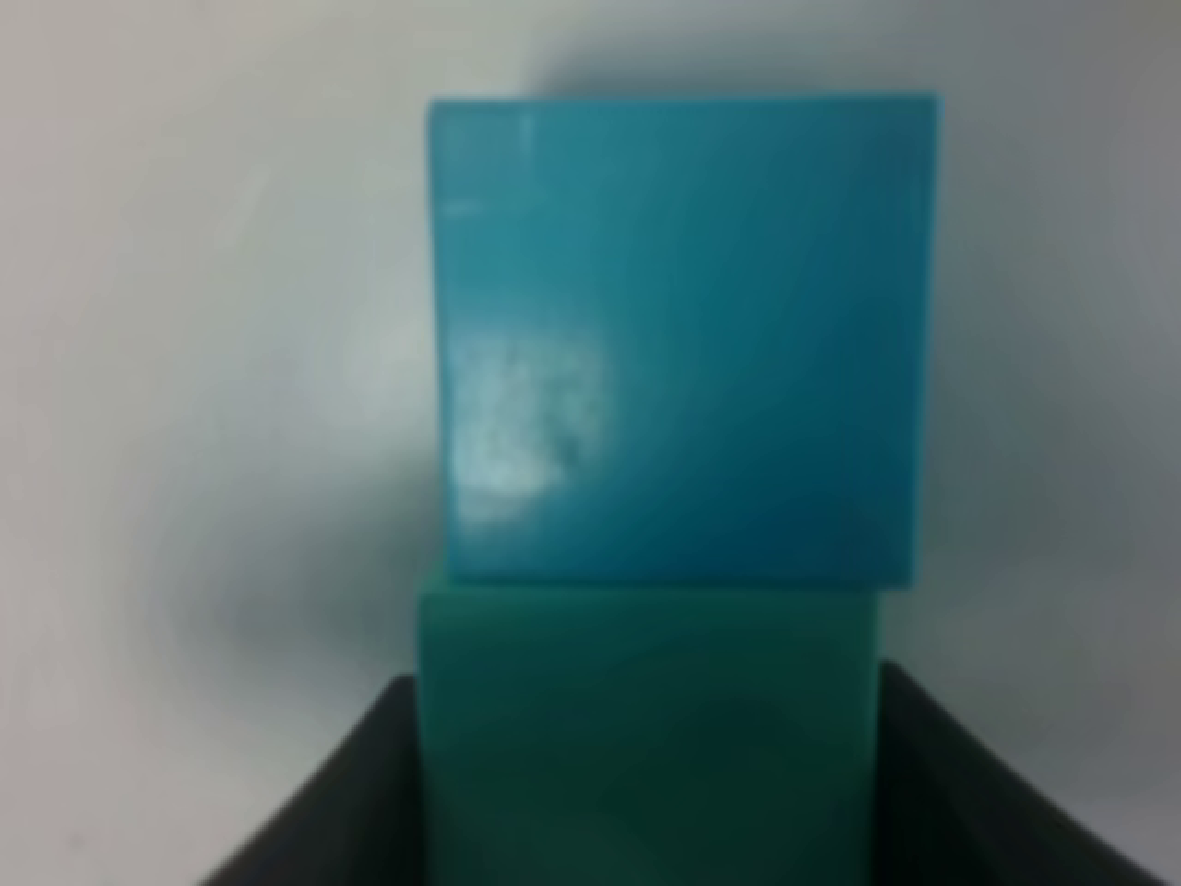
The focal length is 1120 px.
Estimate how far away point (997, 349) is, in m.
0.129
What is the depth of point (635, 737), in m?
0.106
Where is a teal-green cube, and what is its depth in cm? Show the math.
Pixel: (620, 737)
Edges: (423, 735), (873, 735)
Span in the image = 873 − 423 = 450 px
True span ≈ 4.3 cm
Distance from the camera = focal length × true span / span in the image = 1120 × 4.3 / 450 = 10.7 cm
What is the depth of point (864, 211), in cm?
9.8
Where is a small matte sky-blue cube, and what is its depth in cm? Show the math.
Pixel: (683, 285)
Edges: (684, 100), (684, 582)
Span in the image = 582 − 100 = 482 px
True span ≈ 4.3 cm
Distance from the camera = focal length × true span / span in the image = 1120 × 4.3 / 482 = 10.0 cm
